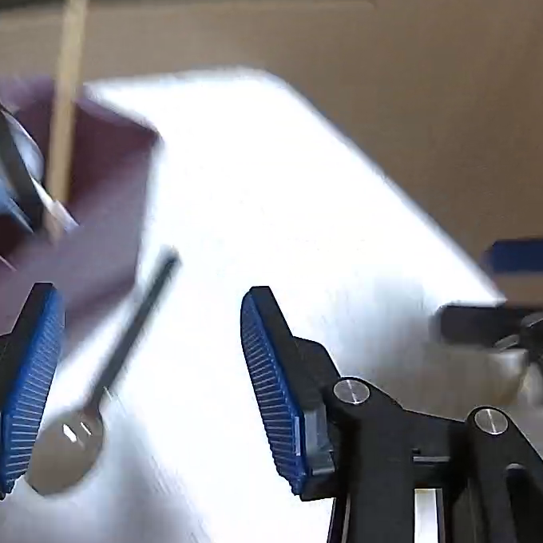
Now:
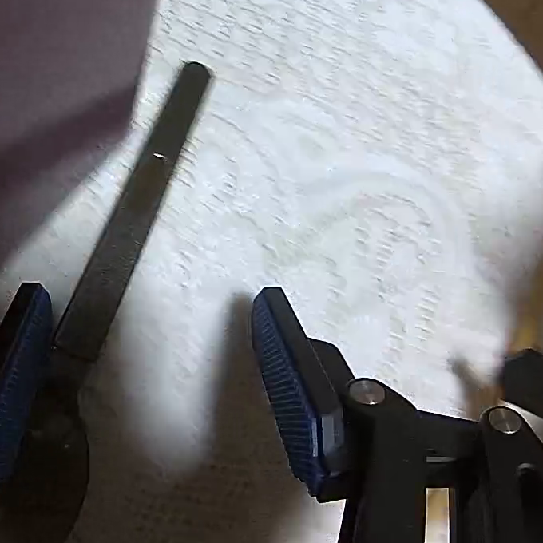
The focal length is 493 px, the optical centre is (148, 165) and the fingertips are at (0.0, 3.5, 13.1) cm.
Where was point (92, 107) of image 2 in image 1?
[111, 276]
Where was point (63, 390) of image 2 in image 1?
[84, 417]
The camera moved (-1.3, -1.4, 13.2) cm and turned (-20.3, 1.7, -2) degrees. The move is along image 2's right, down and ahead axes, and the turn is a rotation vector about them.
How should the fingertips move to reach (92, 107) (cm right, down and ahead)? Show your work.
In image 1: (111, 276)
Lens distortion: small
Without the rotation = (111, 276) rotated by (20.3, -1.7, 2) degrees = (96, 98)
Parallax in y = 98 - 107 = -9 px, too small to triangulate
Depth by eye ≈ 11.7 cm
Right of the camera = (x - centre x) × depth / focal length = (92 - 148) × 11.7 / 493 = -1.3 cm
Down from the camera = (y - centre y) × depth / focal length = (107 - 165) × 11.7 / 493 = -1.4 cm
Offset = (right, down, depth) - fingertips = (-1.3, -1.4, 11.7) - (0.0, 3.5, 13.1) = (-1.3, -4.9, -1.4) cm
Is that point where the fingertips would close? no
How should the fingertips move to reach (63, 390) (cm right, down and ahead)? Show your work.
In image 1: (84, 417)
Lens distortion: too large to triangulate
Depth by eye ≈ 11.5 cm
Right of the camera ≈ -2.2 cm
Down from the camera ≈ 5.8 cm
Offset = (right, down, depth) - fingertips = (-2.2, 5.8, 11.5) - (0.0, 3.5, 13.1) = (-2.2, 2.3, -1.6) cm
Is that point where the fingertips would close? no
